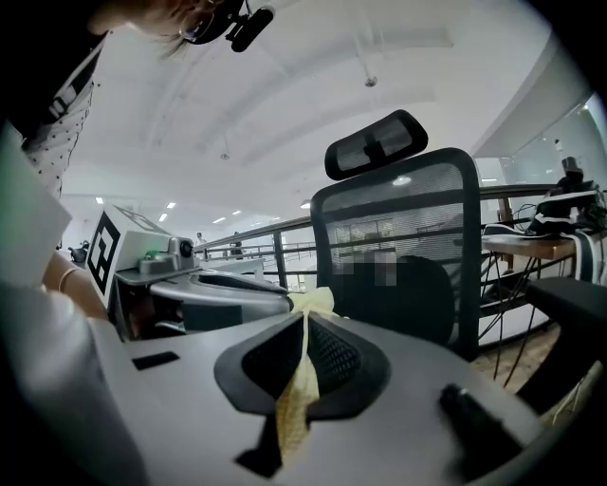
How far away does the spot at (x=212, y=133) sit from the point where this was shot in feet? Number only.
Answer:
8.0
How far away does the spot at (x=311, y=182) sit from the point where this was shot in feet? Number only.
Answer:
19.5
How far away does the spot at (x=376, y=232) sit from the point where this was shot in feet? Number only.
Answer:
1.3
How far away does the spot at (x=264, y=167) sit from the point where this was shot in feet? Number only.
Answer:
14.8
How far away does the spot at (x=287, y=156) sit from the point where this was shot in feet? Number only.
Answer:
13.5
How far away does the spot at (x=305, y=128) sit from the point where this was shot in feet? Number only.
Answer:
10.0
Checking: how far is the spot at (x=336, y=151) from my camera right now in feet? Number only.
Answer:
1.6
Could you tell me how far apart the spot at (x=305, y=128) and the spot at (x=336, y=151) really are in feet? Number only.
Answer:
11.8
